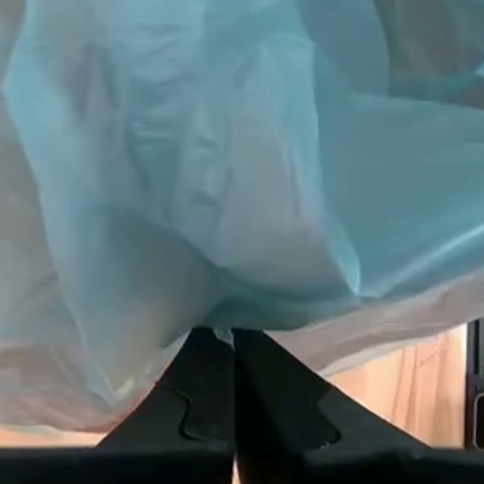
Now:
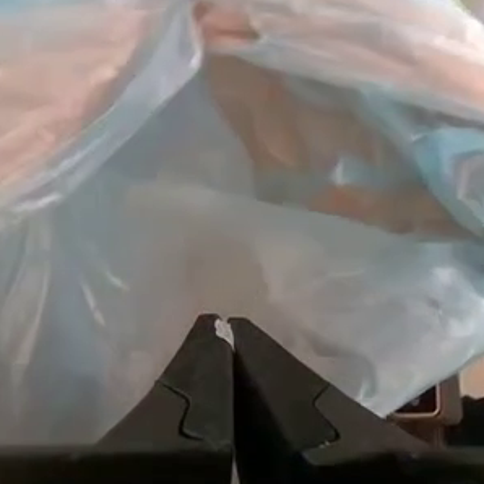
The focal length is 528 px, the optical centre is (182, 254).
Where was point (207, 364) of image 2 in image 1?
on the gripper
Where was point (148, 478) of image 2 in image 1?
on the gripper
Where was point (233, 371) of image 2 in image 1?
on the gripper
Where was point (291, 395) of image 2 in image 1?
on the gripper
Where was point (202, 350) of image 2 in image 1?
on the gripper
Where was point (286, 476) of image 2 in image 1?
on the gripper
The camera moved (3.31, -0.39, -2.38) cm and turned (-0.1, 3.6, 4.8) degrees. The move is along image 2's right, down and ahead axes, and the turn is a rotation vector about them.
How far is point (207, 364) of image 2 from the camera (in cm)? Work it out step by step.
In image 1: it moves with the camera, so can't triangulate
Depth ≈ 8.1 cm
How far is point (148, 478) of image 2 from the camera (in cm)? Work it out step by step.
In image 1: it moves with the camera, so can't triangulate
Depth ≈ 3.5 cm
